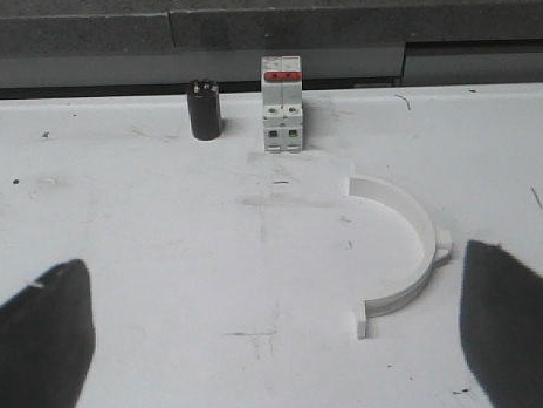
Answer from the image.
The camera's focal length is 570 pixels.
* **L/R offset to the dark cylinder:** 6.7 centimeters left
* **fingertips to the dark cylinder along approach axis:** 39.6 centimeters
